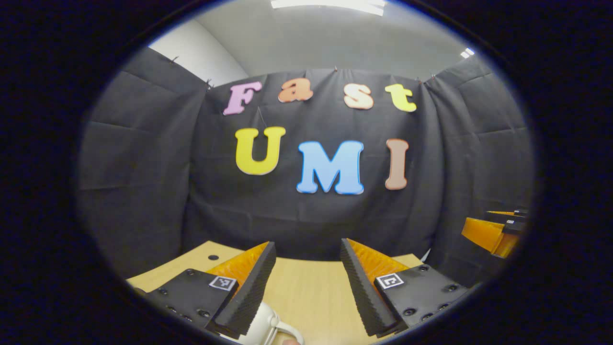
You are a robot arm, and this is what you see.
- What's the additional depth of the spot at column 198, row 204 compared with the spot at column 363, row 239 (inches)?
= 6.4
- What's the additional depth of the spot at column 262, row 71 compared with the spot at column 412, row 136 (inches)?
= 64.3
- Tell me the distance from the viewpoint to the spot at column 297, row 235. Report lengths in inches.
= 35.7
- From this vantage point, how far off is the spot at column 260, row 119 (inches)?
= 38.1
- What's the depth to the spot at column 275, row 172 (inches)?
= 37.1
